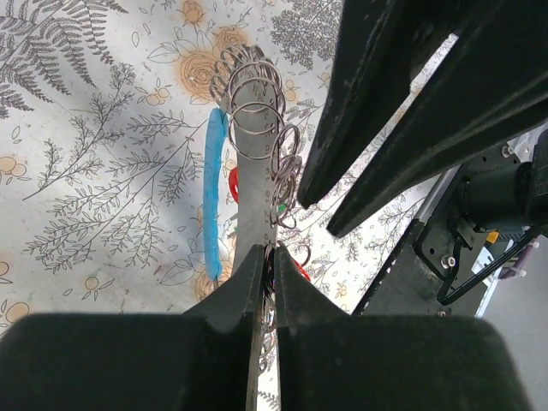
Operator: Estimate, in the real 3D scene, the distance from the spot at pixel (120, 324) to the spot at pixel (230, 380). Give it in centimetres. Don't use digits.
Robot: Three centimetres
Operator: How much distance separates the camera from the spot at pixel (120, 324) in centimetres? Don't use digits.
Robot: Three centimetres
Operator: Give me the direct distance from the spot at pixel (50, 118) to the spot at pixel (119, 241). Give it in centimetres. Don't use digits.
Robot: Ten centimetres
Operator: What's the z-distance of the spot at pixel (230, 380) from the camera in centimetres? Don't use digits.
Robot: Six centimetres
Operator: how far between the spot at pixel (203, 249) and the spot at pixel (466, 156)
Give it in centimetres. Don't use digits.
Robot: Nineteen centimetres
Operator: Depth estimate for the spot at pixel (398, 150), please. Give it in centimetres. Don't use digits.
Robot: Eight centimetres
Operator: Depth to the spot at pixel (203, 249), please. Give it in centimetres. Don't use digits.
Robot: Twenty-six centimetres
